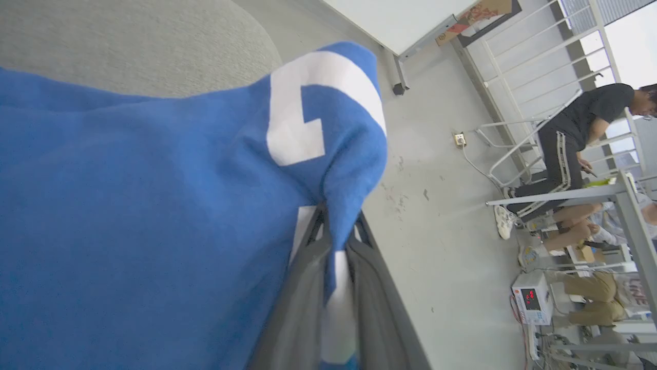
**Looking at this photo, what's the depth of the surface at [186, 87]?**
21.2 cm

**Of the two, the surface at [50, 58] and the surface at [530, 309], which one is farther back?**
the surface at [530, 309]

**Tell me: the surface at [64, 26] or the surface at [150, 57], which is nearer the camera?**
the surface at [64, 26]

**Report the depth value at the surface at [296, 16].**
93.9 cm

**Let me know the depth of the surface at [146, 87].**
18.6 cm

